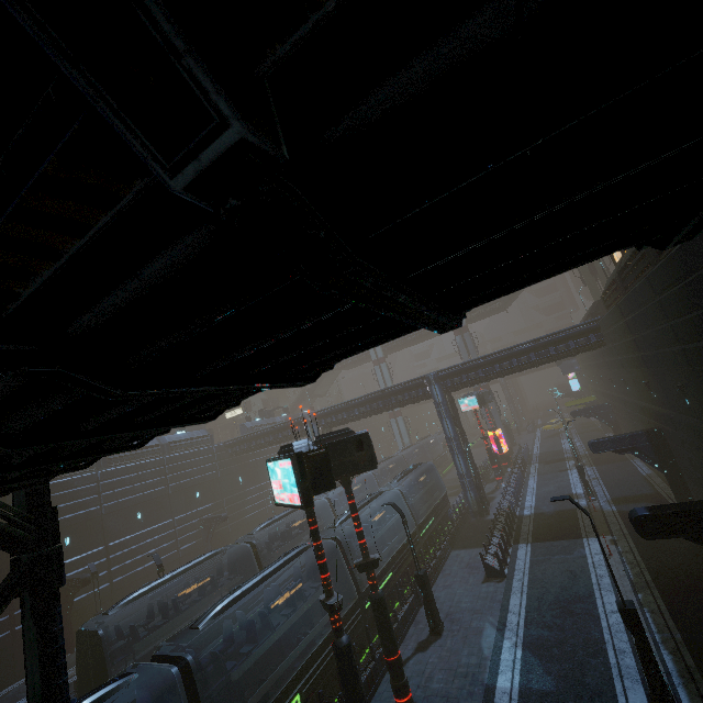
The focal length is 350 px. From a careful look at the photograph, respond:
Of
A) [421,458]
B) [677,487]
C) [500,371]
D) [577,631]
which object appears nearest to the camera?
[577,631]

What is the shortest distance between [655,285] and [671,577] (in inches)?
488

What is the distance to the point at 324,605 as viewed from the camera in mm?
10289

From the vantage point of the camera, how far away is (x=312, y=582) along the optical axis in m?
16.6

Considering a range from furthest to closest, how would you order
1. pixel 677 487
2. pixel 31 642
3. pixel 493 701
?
pixel 677 487 → pixel 493 701 → pixel 31 642

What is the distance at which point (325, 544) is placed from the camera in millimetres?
17062

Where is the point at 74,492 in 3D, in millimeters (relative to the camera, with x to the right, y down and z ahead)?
(-22365, 11382, 28344)

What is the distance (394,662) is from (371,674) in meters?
2.74

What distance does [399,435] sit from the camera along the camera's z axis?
56.1 metres

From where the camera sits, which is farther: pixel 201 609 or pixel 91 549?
pixel 91 549

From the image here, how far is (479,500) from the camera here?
92.5 feet

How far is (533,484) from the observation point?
3256 cm

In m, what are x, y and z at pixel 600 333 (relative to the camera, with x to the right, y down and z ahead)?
(17.53, -1.28, 24.77)

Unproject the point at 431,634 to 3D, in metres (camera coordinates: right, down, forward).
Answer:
(3.49, 12.40, 15.41)

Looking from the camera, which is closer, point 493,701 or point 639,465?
point 493,701

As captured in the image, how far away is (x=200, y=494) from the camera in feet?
123

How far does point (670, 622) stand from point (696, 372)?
891cm

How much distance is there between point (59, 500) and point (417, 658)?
2866 cm

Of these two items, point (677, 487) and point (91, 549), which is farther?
point (91, 549)

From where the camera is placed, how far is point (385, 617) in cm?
1191

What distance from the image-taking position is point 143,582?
3044 cm

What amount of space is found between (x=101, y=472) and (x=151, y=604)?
721 inches

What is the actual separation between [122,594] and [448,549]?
26811mm
